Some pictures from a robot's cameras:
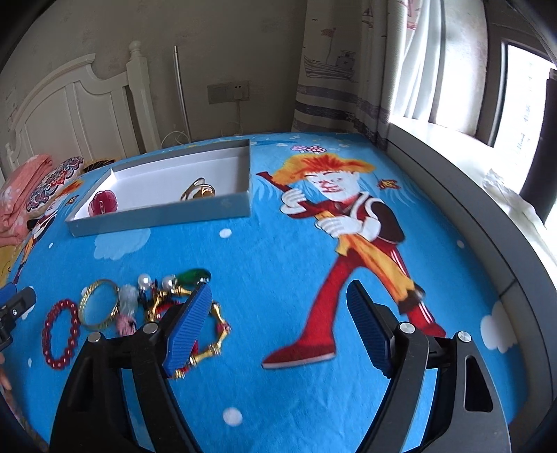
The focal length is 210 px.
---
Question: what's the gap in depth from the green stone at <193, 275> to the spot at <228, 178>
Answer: Roughly 12.3 cm farther from the camera.

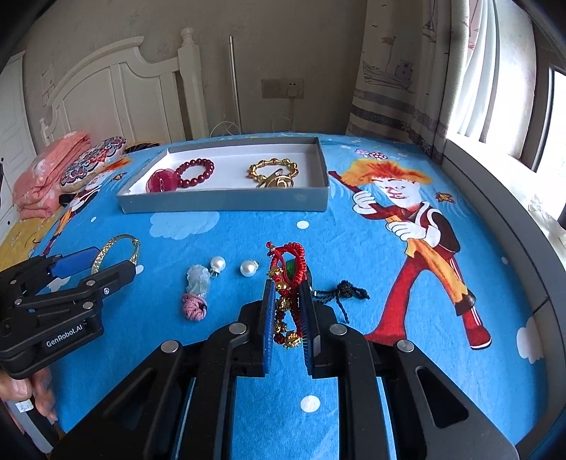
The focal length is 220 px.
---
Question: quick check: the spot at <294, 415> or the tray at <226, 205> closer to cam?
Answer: The spot at <294, 415> is the nearer one.

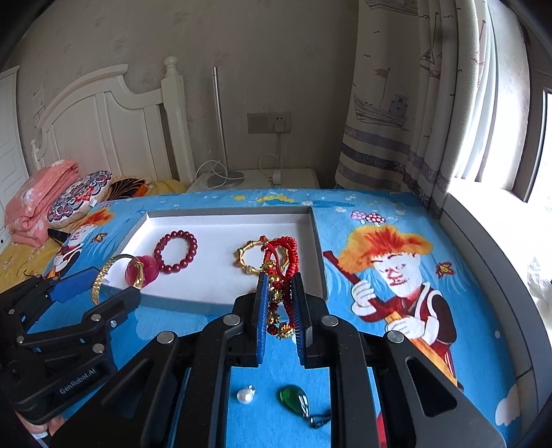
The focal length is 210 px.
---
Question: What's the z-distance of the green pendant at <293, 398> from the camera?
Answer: Depth: 13.6 cm.

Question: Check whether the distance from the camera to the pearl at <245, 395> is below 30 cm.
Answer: yes

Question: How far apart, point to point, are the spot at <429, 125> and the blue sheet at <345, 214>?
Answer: ~28.9 cm

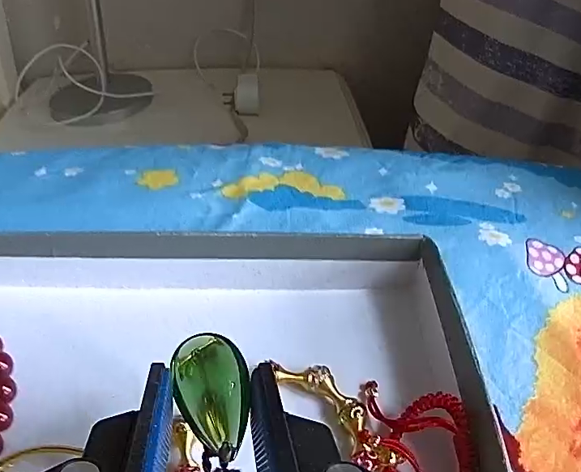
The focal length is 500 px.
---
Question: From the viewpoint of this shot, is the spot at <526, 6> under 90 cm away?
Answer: yes

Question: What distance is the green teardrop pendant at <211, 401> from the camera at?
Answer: Maybe 11.3 cm.

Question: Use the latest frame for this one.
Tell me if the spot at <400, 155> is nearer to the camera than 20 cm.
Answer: no

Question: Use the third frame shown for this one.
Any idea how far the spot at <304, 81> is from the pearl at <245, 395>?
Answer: I'd say 91.0 cm.

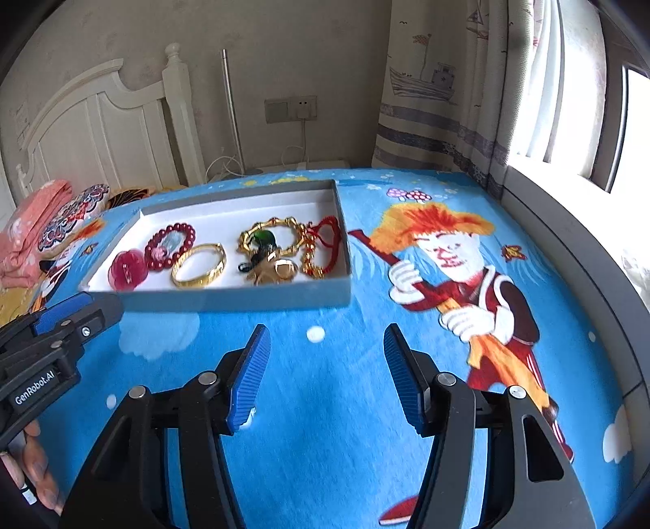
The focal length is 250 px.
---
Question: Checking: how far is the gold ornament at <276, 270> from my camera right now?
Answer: Roughly 20.1 cm from the viewpoint.

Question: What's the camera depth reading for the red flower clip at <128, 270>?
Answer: 19.8 cm, roughly.

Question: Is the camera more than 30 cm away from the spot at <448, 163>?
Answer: yes

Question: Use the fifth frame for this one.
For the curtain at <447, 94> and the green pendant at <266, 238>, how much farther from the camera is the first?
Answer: 17.2 cm, approximately.

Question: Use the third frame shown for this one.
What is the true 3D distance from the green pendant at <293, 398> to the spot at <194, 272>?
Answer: 19.4 cm or so.

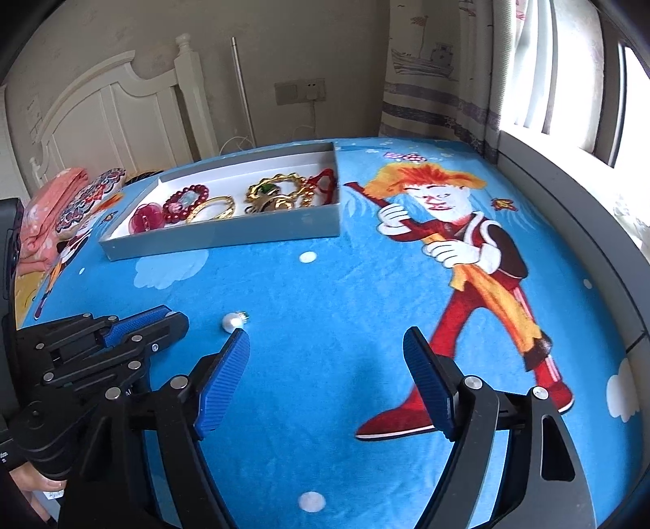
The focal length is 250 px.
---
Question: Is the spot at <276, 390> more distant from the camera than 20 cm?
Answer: no

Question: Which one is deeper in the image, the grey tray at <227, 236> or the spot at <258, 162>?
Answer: the spot at <258, 162>

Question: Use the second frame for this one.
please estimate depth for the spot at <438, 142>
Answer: That's 33.9 cm.

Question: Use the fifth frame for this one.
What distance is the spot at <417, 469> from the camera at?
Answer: The depth is 10.1 cm.

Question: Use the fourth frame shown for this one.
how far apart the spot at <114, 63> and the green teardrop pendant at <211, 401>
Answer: Close to 75.1 cm.

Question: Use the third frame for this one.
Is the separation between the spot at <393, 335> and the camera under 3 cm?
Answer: no

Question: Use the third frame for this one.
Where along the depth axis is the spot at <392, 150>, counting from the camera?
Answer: It's about 50.4 cm away.

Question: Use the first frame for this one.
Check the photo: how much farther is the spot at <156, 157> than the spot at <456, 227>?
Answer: Around 11.4 cm, I think.

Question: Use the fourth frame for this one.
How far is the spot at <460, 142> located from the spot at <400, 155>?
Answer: Around 22.6 cm, point to point.

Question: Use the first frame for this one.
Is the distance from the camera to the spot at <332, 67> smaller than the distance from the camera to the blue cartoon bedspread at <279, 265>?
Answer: no

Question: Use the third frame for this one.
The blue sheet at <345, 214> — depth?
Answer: About 35.5 cm from the camera.

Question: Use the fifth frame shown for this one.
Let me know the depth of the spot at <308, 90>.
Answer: 68.1 cm or so.

